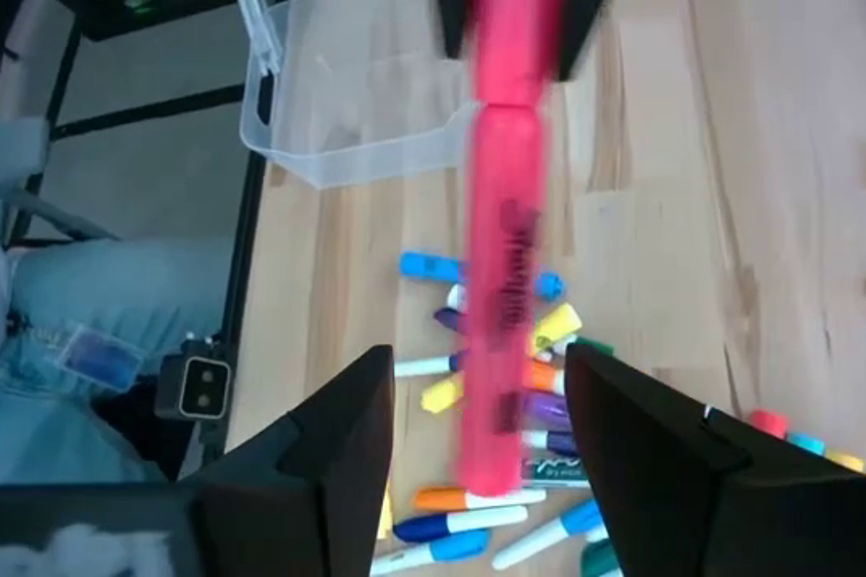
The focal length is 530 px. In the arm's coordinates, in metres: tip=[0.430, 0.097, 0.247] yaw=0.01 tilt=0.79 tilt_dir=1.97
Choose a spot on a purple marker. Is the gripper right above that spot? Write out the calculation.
Purple marker: at (546, 406)
Where the gripper would land: (504, 378)
Error right in the picture ≈ -0.030 m, ignoring height (the point only appears right of the landing spot because of the viewpoint)
Error up in the picture ≈ 0.021 m, ignoring height (the point only appears below the landing spot because of the viewpoint)
Picture right, in the arm's axes = (cos(yaw), sin(yaw)) = (cos(0.01), sin(0.01)) = (1.000, 0.010)
Picture up, in the arm's axes = (-sin(yaw), cos(yaw)) = (-0.010, 1.000)
Move = error right * picture right + error up * picture up = -0.030 * (1.000, 0.010) + 0.021 * (-0.010, 1.000) = (-0.030, 0.021) m
New position = tip + move = (0.430, 0.097) + (-0.030, 0.021) = (0.400, 0.118) m
Length of the move = sqrt((-0.030)^2 + 0.021^2) = 0.037 m
Lined up (within 0.02 m)? 0.037 >= 0.02, so no
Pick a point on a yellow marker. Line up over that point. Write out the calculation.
Yellow marker: at (561, 324)
Where the gripper would land: (504, 378)
Error right in the picture ≈ -0.013 m, ignoring height (the point only appears right of the landing spot because of the viewpoint)
Error up in the picture ≈ 0.068 m
Picture right, in the arm's axes = (cos(yaw), sin(yaw)) = (cos(0.01), sin(0.01)) = (1.000, 0.010)
Picture up, in the arm's axes = (-sin(yaw), cos(yaw)) = (-0.010, 1.000)
Move = error right * picture right + error up * picture up = -0.013 * (1.000, 0.010) + 0.068 * (-0.010, 1.000) = (-0.014, 0.068) m
New position = tip + move = (0.430, 0.097) + (-0.014, 0.068) = (0.416, 0.165) m
Length of the move = sqrt((-0.014)^2 + 0.068^2) = 0.069 m
Lined up already (within 0.02 m)? 0.069 >= 0.02, so no
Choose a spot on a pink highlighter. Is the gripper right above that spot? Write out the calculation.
Pink highlighter: at (517, 18)
Where the gripper would land: (504, 378)
Error right in the picture ≈ 0.016 m
Error up in the picture ≈ 0.059 m
Picture right, in the arm's axes = (cos(yaw), sin(yaw)) = (cos(0.01), sin(0.01)) = (1.000, 0.010)
Picture up, in the arm's axes = (-sin(yaw), cos(yaw)) = (-0.010, 1.000)
Move = error right * picture right + error up * picture up = 0.016 * (1.000, 0.010) + 0.059 * (-0.010, 1.000) = (0.015, 0.059) m
New position = tip + move = (0.430, 0.097) + (0.015, 0.059) = (0.445, 0.156) m
Length of the move = sqrt(0.015^2 + 0.059^2) = 0.061 m
Lined up (within 0.02 m)? 0.061 >= 0.02, so no
